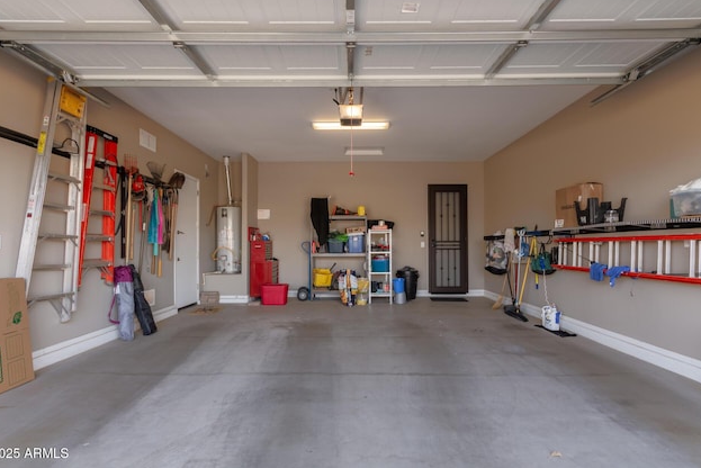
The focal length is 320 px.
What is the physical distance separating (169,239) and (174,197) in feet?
2.29

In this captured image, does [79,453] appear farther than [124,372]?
No

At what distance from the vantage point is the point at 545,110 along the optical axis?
14.8ft

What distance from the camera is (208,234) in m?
6.59

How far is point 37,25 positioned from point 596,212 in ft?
18.2

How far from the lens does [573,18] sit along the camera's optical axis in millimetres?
2357

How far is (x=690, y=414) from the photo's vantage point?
2276 millimetres

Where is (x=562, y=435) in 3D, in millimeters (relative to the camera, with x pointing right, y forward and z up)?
(1346, 2034, -1285)

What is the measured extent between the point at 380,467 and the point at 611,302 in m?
3.49

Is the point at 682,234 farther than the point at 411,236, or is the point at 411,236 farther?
the point at 411,236

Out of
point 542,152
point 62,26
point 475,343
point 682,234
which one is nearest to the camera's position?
point 62,26

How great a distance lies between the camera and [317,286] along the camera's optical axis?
6702mm

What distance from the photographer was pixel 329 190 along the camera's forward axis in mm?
7296

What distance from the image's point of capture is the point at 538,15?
231cm

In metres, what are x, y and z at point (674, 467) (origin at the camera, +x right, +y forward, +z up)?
(1.78, 1.76, -1.28)

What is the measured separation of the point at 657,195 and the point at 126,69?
17.4 ft

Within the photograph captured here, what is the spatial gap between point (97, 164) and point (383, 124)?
3740 mm

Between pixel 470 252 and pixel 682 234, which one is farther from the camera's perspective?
pixel 470 252

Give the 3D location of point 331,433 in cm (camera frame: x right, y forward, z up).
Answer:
(-12, 206, -129)

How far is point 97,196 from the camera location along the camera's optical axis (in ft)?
12.4

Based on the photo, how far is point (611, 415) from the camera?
2267mm

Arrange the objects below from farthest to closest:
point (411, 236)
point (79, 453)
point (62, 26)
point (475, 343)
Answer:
1. point (411, 236)
2. point (475, 343)
3. point (62, 26)
4. point (79, 453)

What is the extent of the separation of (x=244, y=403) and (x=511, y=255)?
498 cm
